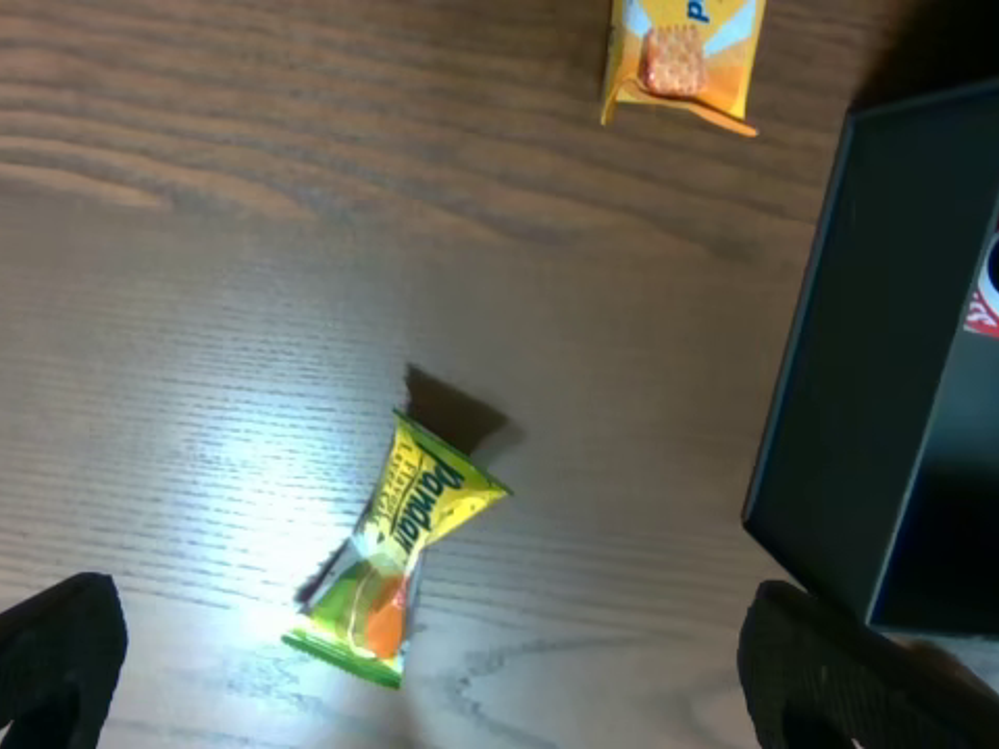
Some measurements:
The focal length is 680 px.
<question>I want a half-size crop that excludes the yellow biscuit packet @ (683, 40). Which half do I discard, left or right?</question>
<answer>right</answer>
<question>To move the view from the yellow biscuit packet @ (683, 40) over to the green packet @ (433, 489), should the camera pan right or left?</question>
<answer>left</answer>
